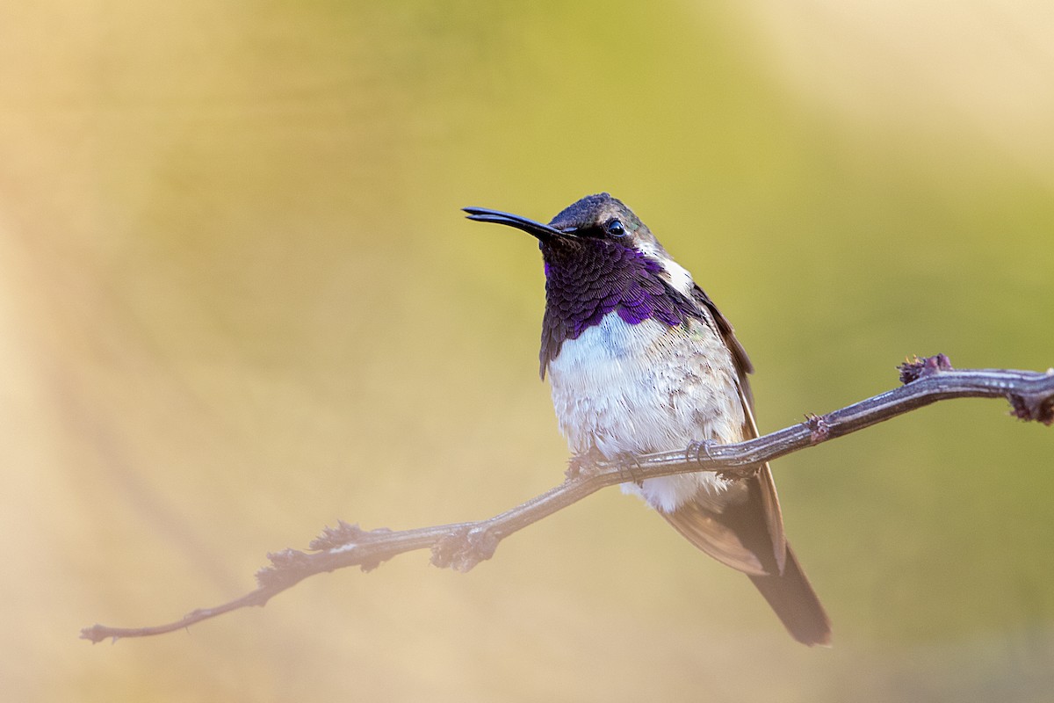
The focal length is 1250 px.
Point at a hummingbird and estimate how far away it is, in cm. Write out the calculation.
Location: (660, 389)
Edges: (559, 215), (808, 642)
Apparent span = sqrt((808 - 559)**2 + (642 - 215)**2) = 494 px
Physical span ~ 7.9 cm
Depth = focal length * physical span / apparent span = 1250 * 7.9 / 494 = 20.0 cm
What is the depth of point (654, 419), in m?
0.20
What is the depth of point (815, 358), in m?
0.28
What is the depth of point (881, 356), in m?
0.27
